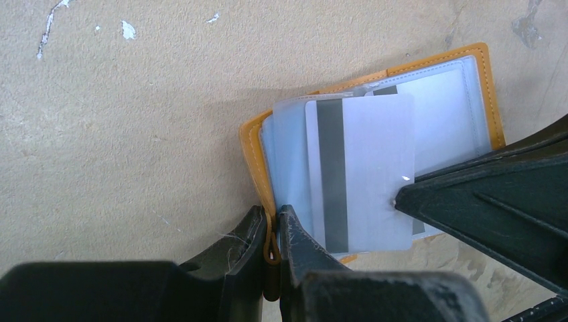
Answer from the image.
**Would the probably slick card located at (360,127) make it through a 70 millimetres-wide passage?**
yes

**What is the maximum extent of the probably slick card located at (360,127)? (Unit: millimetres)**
Estimated 83 millimetres.

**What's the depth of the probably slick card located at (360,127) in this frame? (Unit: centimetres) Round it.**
The camera is 15 centimetres from the probably slick card located at (360,127).

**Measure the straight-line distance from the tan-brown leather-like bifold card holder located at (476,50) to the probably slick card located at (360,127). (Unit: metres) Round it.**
0.09 metres

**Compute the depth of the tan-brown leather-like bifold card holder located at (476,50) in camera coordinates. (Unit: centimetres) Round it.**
Maybe 16 centimetres.

